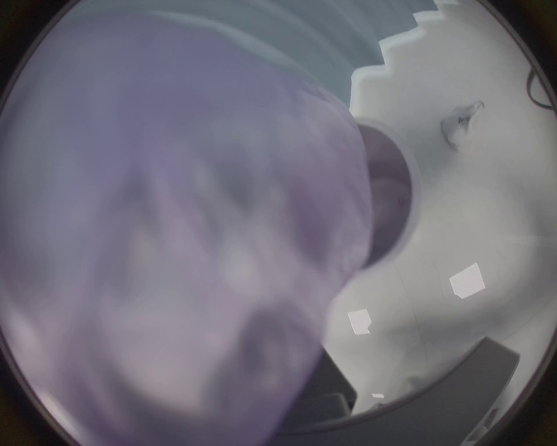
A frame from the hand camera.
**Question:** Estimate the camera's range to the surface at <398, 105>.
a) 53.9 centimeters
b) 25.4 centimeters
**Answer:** b

